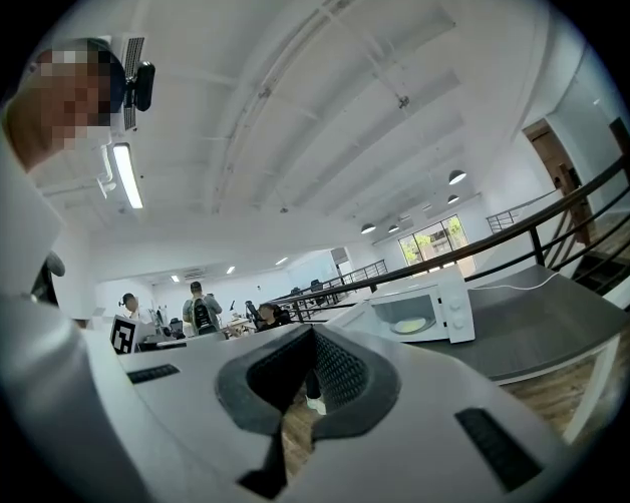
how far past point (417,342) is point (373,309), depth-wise ~0.6 feet
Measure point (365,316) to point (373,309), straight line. ~0.2 feet
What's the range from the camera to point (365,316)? ~2.3 feet
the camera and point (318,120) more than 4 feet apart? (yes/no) yes
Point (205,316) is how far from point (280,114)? ~11.9 feet
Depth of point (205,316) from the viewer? ~6.7 feet
